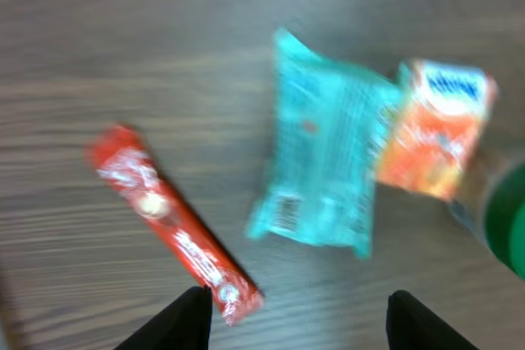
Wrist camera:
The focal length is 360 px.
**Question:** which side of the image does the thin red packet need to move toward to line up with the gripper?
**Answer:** right

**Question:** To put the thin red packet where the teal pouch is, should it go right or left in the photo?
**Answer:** right

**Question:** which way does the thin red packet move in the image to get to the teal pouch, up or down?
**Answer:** up

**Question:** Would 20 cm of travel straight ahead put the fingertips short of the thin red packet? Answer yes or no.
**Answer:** No.

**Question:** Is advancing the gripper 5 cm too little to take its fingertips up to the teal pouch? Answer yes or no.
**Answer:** Yes.

